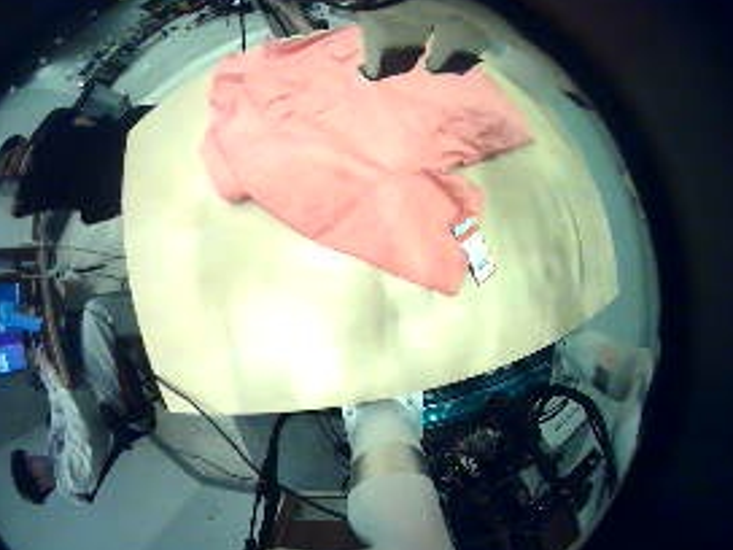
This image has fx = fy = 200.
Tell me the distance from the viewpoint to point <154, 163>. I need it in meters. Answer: Around 0.246 m.
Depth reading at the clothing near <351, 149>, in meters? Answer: 0.262 m from the camera.
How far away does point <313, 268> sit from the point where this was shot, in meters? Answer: I'd say 0.263 m.
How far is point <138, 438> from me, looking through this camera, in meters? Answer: Maybe 0.325 m.
